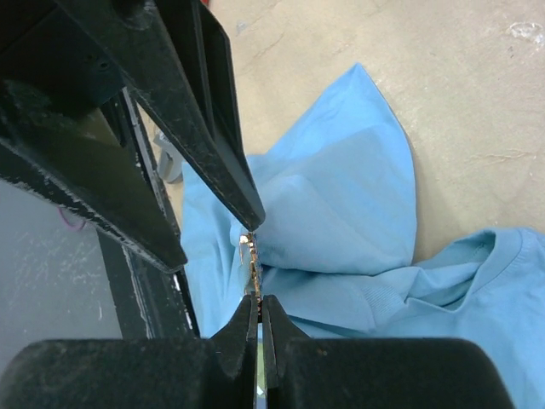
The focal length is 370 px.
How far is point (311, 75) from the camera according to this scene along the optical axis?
36.6cm

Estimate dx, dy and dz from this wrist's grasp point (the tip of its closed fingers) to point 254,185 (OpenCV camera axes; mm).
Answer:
(-2, -45, -6)

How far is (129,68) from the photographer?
0.311ft

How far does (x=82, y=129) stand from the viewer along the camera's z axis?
130 mm

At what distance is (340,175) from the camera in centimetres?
29.8

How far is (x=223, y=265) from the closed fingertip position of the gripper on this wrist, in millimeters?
234

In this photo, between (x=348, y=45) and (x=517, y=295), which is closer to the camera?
(x=517, y=295)

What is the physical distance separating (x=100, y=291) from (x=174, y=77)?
466 millimetres

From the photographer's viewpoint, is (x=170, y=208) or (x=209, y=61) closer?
(x=209, y=61)

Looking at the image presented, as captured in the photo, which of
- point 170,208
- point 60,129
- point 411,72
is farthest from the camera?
point 170,208

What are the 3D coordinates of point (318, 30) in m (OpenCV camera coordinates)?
(0.046, -0.172, 0.367)

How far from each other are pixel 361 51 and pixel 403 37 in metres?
0.037

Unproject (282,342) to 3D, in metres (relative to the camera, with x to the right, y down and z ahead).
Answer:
(0.002, 0.033, 0.086)

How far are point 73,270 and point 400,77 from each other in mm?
493

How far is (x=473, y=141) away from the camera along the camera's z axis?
286mm

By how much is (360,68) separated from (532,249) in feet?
0.659

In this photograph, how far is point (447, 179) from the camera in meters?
0.292

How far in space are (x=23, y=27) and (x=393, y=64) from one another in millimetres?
291

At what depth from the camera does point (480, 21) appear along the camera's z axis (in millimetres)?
293

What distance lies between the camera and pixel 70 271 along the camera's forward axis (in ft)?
1.735

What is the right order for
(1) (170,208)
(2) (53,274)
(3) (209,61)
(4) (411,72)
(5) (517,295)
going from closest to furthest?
1. (3) (209,61)
2. (5) (517,295)
3. (4) (411,72)
4. (1) (170,208)
5. (2) (53,274)

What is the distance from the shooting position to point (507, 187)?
0.271 meters

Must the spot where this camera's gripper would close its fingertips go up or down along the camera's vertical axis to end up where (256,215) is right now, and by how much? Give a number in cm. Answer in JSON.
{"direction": "up", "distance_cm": 3.4}

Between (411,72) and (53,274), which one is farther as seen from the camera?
(53,274)

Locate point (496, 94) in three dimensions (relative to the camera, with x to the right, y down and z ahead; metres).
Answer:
(0.169, -0.084, 0.282)

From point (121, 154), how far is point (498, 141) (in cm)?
26.5

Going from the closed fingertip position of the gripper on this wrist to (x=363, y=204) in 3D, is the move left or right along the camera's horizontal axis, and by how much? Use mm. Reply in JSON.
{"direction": "right", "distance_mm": 75}
